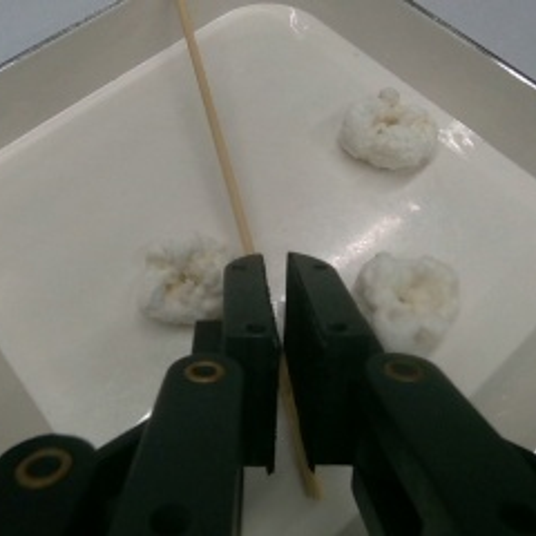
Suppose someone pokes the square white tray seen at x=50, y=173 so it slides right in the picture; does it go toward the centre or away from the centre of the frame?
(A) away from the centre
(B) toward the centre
B
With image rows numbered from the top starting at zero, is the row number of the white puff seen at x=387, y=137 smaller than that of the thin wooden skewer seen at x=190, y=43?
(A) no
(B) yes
A
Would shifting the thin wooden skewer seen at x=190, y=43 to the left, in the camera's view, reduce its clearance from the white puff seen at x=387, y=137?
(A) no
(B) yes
A
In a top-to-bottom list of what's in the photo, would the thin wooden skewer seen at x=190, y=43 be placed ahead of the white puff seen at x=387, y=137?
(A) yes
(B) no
A
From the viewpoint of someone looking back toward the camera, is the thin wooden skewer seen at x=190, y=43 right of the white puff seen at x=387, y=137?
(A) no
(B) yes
B
